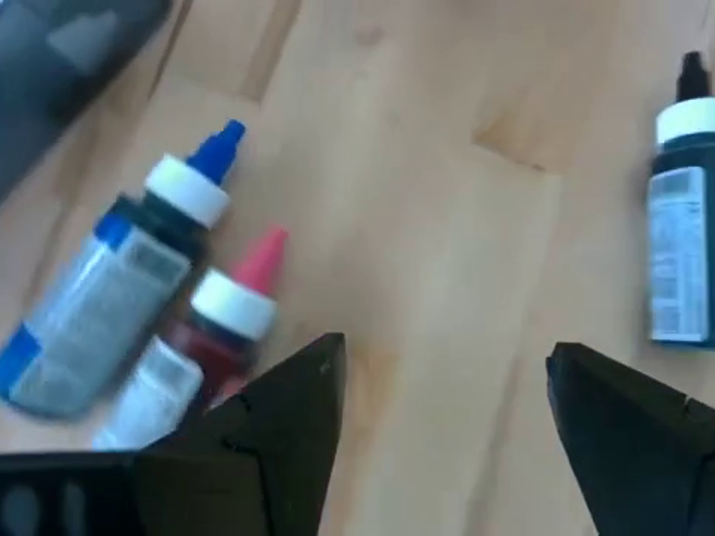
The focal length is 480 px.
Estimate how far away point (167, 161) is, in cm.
16.8
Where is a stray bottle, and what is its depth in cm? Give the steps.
Location: (63, 355)
Edge pixels: (23, 408), (241, 123)
Apparent size = √((241 - 23)² + (408 - 123)²) = 359 px
Actual size ≈ 11.8 cm
Distance from the camera = focal length × actual size / apparent size = 480 × 11.8 / 359 = 15.8 cm
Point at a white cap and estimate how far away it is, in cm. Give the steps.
Location: (175, 183)
Edge pixels: (177, 207), (199, 172)
Apparent size = √((199 - 177)² + (207 - 172)²) = 41 px
Actual size ≈ 1.4 cm
Distance from the camera = focal length × actual size / apparent size = 480 × 1.4 / 41 = 16.4 cm
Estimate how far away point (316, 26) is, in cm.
20.4
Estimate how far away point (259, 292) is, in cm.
16.8
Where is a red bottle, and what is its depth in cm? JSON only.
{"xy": [195, 359], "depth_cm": 15.5}
